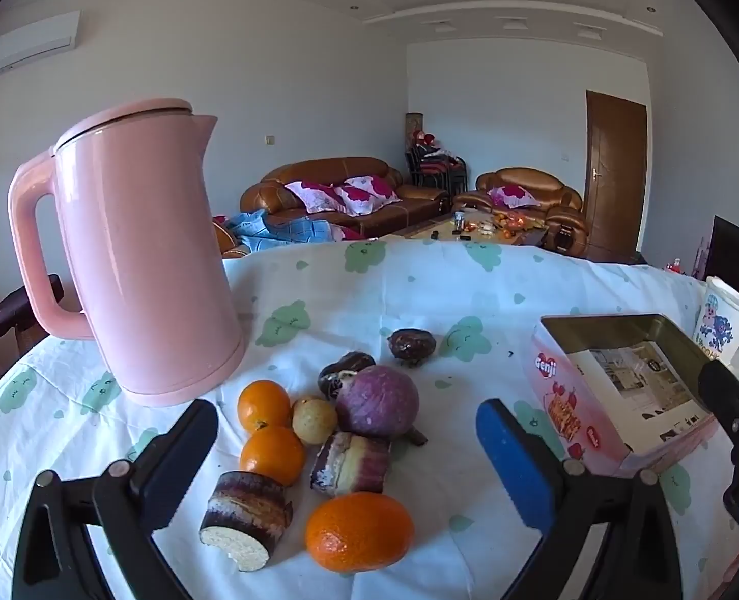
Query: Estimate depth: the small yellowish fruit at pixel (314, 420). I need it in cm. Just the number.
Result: 15.8
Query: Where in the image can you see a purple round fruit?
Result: (378, 401)
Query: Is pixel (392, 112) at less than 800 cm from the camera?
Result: Yes.
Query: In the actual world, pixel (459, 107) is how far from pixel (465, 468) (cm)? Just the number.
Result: 467.8
